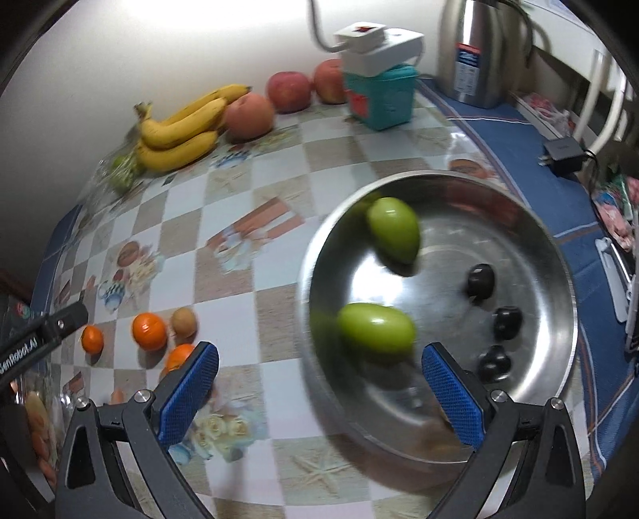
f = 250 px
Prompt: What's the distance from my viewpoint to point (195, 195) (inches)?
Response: roughly 10.9 inches

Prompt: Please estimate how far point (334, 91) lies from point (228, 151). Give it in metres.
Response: roughly 0.184 metres

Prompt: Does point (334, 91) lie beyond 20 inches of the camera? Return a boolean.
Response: false

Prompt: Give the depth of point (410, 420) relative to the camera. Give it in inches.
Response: roughly 5.5 inches

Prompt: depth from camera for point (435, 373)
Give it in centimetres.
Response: roughly 9.2 centimetres

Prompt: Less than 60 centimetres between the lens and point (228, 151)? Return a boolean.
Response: true

